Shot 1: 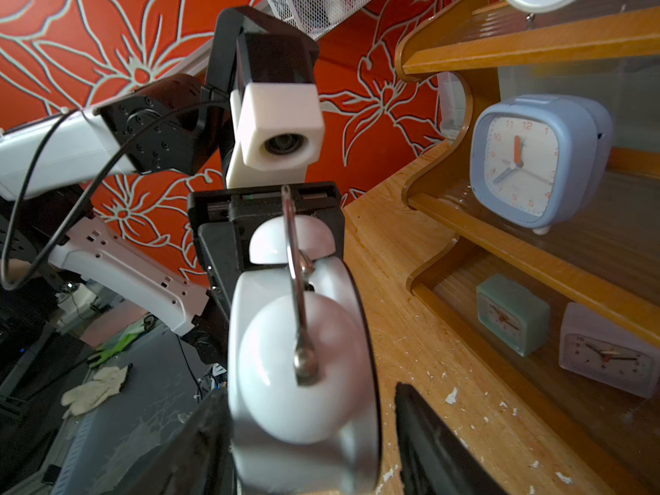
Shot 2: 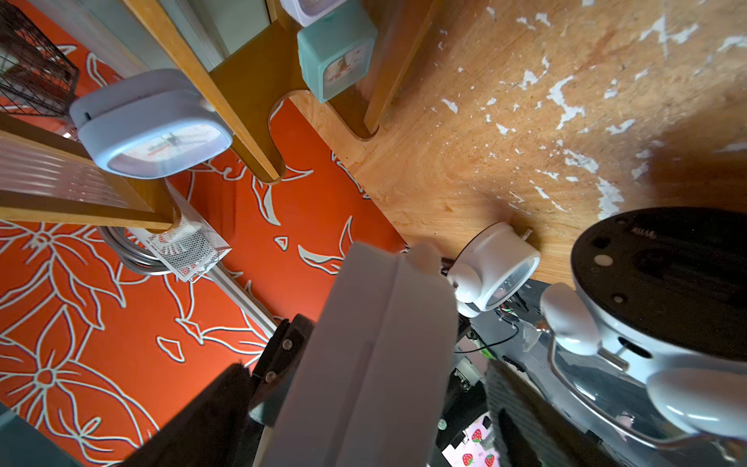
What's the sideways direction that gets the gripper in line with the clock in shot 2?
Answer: left
